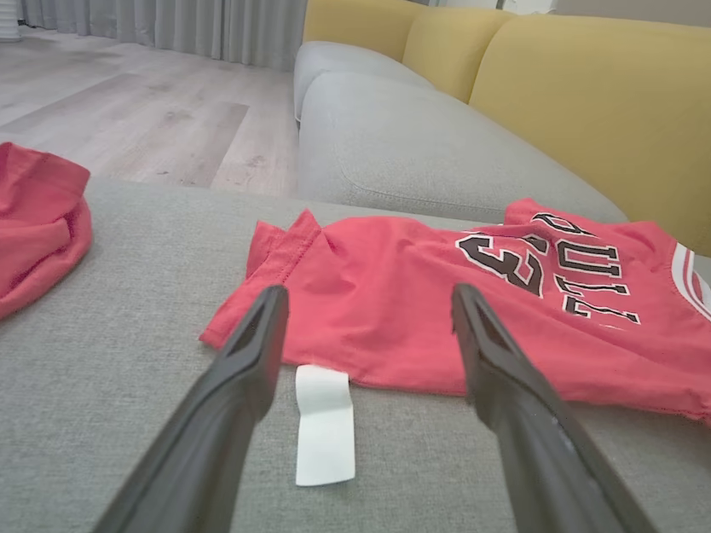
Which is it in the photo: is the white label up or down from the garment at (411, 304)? Down
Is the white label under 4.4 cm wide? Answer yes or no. Yes
